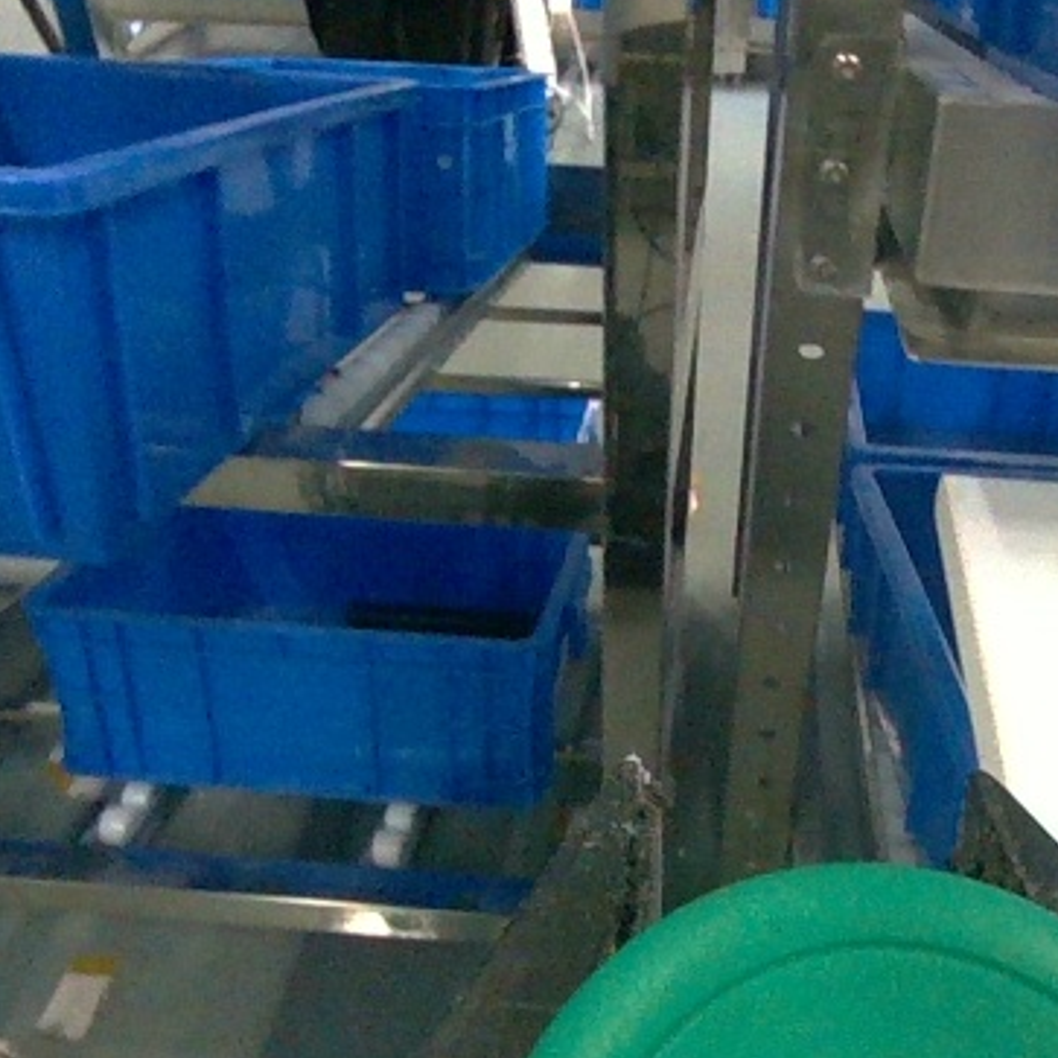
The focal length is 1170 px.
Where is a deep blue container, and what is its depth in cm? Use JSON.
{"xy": [196, 700], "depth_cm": 95.0}
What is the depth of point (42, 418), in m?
0.476
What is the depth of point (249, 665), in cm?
92.8
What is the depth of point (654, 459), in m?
0.653
